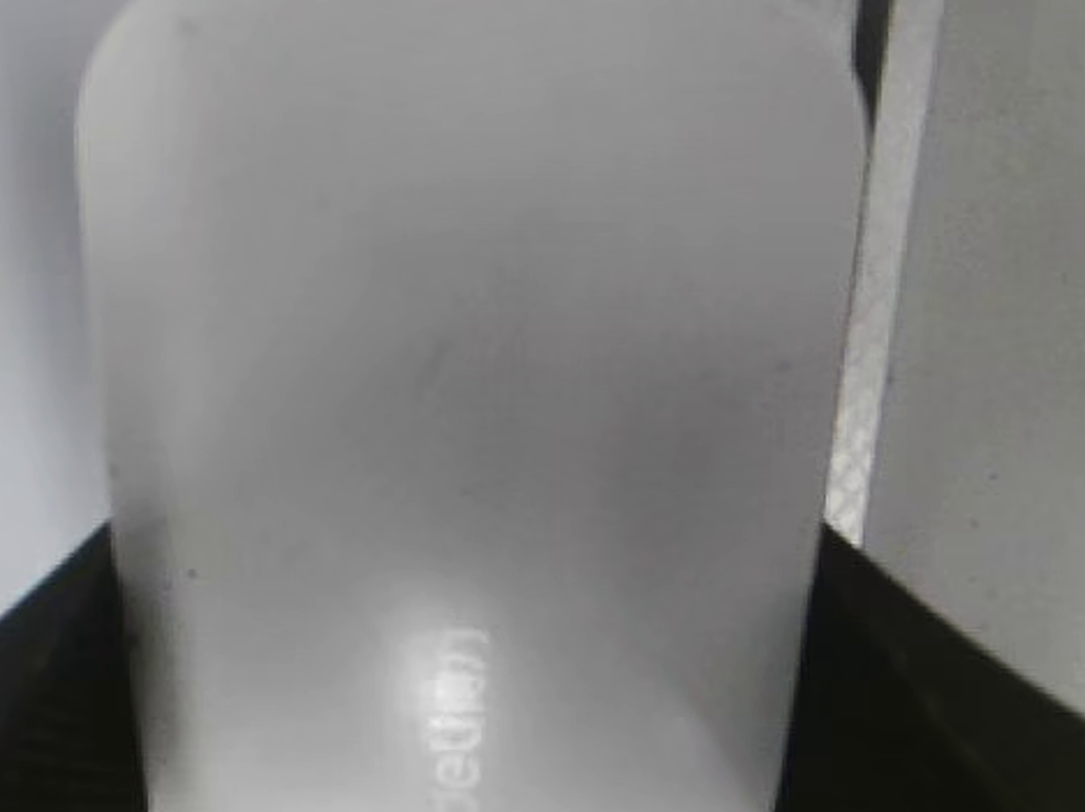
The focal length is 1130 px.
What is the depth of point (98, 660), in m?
0.094
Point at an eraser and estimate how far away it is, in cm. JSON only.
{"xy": [475, 410], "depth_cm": 9.1}
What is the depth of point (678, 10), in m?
0.082
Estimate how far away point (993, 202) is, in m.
0.134
